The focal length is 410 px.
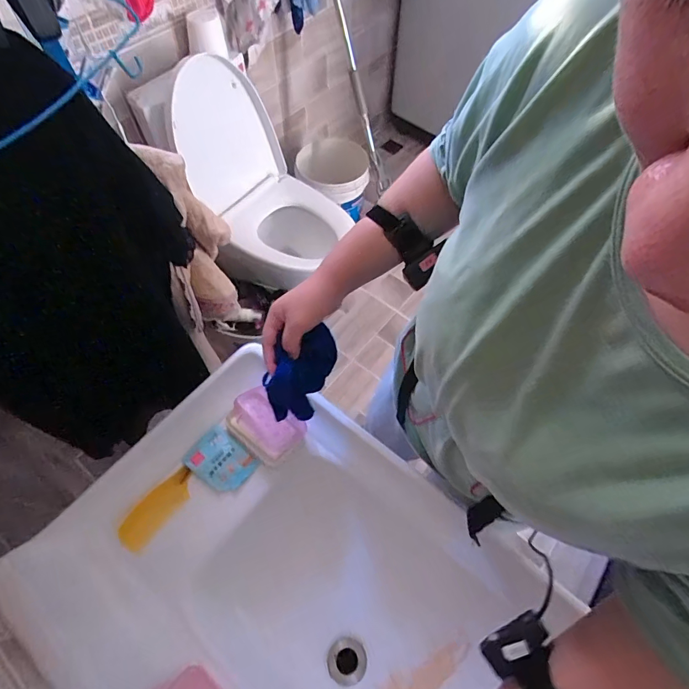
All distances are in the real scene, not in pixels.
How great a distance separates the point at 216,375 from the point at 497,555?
529 mm

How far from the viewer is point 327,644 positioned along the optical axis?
0.636m

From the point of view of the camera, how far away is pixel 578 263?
0.247 meters

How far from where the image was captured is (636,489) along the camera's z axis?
0.832ft

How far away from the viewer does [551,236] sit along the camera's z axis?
25.5 cm

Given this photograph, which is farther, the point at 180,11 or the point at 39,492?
the point at 180,11

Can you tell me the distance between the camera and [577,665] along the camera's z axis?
1.239ft

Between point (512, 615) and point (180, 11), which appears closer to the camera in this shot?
point (512, 615)

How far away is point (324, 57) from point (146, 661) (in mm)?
2079

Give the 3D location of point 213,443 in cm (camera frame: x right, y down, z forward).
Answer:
(-21.1, 15.9, 65.9)

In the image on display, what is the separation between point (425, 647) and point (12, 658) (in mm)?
540

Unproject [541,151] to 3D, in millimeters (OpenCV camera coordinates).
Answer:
(122, -120, 253)

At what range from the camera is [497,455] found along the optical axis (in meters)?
0.317

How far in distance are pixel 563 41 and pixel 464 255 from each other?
0.140 meters

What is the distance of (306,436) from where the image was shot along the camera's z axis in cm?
66.7

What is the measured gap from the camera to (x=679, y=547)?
251 mm

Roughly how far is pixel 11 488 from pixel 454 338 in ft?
3.295

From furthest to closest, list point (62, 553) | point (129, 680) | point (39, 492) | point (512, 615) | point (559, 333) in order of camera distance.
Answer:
point (39, 492), point (512, 615), point (62, 553), point (129, 680), point (559, 333)

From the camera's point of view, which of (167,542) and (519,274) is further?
(167,542)

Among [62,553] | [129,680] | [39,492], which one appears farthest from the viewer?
[39,492]

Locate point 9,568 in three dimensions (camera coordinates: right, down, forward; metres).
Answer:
(-0.427, 0.286, 0.519)

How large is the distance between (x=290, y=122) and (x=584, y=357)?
1871mm

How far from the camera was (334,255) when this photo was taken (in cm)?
51.7
